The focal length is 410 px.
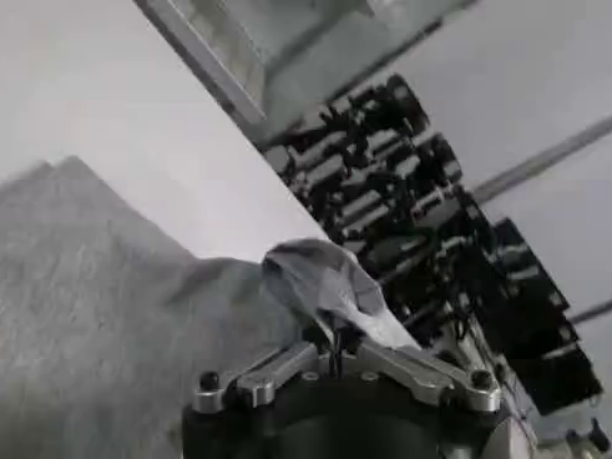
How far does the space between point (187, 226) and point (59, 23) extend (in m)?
0.21

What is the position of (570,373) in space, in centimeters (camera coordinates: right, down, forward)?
(120.9, 65.9, 185.4)

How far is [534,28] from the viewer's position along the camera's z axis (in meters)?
1.49

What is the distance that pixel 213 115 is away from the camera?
0.55 metres

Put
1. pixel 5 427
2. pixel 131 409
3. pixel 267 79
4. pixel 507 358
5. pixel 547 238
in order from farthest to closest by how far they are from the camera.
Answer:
pixel 547 238 > pixel 507 358 > pixel 267 79 > pixel 131 409 > pixel 5 427

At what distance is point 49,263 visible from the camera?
22.9 centimetres

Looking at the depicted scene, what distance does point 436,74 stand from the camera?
1.55 m

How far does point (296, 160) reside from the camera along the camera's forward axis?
1.25 m

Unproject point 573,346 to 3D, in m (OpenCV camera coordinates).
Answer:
(1.192, 0.518, 1.804)

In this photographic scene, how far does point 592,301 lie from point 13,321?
2963mm

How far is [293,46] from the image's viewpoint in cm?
120.5

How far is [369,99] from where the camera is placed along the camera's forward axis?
3.998 ft

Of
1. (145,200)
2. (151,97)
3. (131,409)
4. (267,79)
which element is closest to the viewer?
(131,409)

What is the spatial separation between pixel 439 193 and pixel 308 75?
835 mm

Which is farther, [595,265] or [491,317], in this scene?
[595,265]

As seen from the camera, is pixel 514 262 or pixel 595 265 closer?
pixel 514 262

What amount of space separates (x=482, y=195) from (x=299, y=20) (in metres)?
1.21

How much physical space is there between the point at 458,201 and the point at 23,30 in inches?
56.13

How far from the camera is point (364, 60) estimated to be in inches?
33.46

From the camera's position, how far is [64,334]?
21.6cm

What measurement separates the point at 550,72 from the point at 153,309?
1825mm

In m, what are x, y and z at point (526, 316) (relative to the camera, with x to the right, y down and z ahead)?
(0.894, 0.351, 1.651)

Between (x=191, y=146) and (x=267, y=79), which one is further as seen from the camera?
(x=267, y=79)
